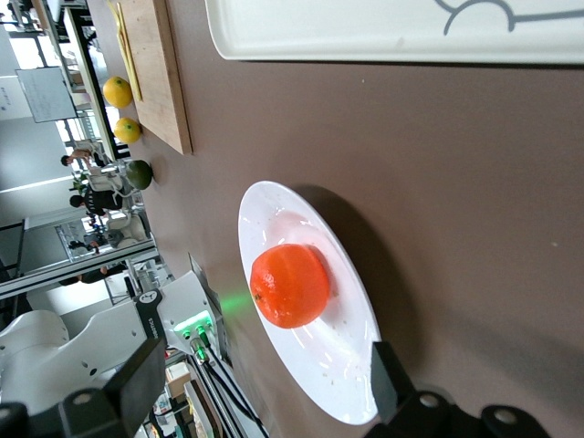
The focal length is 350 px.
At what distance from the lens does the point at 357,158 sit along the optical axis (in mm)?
238

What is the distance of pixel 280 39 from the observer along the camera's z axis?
27.1 cm

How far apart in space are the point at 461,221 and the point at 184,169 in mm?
551

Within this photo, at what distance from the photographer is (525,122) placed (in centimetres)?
14.4

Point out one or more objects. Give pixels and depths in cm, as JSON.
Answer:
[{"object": "plate", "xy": [343, 360], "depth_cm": 31.0}, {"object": "orange", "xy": [289, 284], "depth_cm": 28.2}]

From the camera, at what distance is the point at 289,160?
1.036 feet

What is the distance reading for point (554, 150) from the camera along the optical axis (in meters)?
0.138

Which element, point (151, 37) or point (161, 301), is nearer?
point (151, 37)

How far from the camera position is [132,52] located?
65.0 cm

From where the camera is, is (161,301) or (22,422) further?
(161,301)

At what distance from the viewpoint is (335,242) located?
0.227 meters

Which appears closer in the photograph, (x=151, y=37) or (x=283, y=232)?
(x=283, y=232)

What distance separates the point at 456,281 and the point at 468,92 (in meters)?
0.101

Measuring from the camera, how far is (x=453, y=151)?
0.575ft

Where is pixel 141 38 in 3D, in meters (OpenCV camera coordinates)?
(-0.250, -0.298, 0.574)

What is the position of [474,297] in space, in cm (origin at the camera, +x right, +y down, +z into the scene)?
(9.8, 4.1, 19.0)

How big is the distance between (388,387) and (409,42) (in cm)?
15.9

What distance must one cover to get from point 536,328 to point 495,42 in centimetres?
13.0
